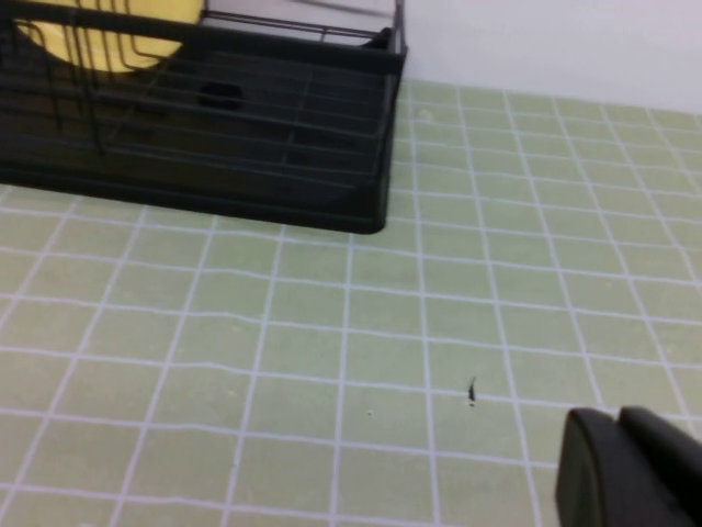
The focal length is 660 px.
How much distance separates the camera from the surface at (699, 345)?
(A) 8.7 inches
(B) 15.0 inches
B
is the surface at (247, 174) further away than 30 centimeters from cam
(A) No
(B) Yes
B
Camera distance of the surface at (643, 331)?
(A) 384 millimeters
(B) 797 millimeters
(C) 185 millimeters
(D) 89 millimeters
A
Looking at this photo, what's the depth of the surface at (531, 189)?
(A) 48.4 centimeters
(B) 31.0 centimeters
A
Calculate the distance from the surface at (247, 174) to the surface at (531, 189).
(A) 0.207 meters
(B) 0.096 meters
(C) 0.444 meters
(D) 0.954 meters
A
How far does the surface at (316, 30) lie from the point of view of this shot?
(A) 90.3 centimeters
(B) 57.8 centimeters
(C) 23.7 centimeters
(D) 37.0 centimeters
B
